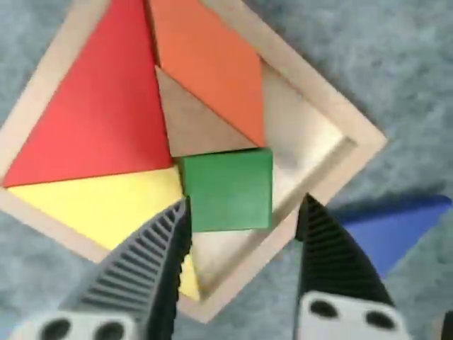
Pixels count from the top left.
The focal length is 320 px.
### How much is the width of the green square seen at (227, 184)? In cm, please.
3.3

